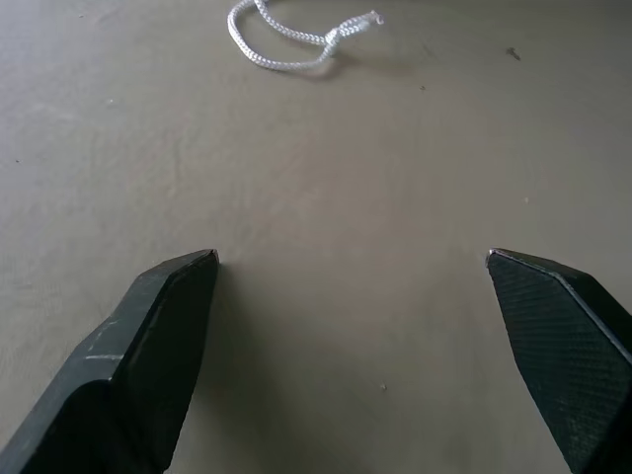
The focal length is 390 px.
Taking depth into account, what's the distance between the spot at (322, 299) and the spot at (295, 50)?
A) 13.6 centimeters
B) 20.1 centimeters
C) 9.2 centimeters
D) 6.2 centimeters

C

How far does the spot at (295, 50) lie from the point of view of this shot?
A) 7.0 centimeters
B) 54.8 centimeters
C) 27.5 centimeters
D) 13.9 centimeters

D

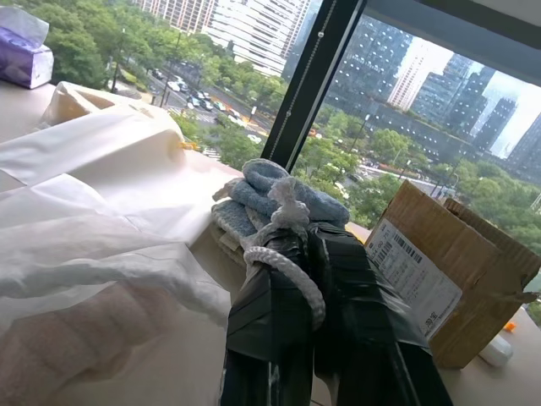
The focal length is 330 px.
Taking depth into account, what's the distance between the spot at (126, 117) and the spot at (352, 14)?
A) 24.4 centimeters
B) 41.4 centimeters

B

How far does the spot at (126, 117) lie from the point of view of this shot?
A) 24.2 centimeters
B) 42.0 centimeters

B

